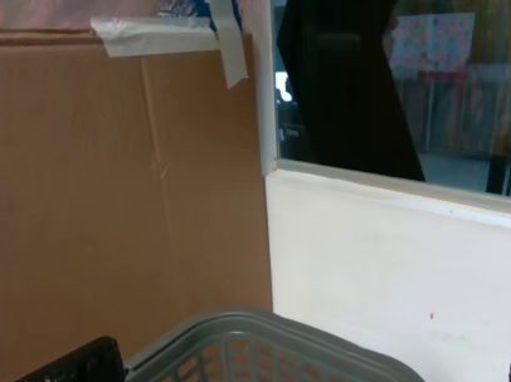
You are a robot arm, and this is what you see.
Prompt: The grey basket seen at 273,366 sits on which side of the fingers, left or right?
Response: left

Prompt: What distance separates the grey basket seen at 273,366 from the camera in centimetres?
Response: 49.3 centimetres

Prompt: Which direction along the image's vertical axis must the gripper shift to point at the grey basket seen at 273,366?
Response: down

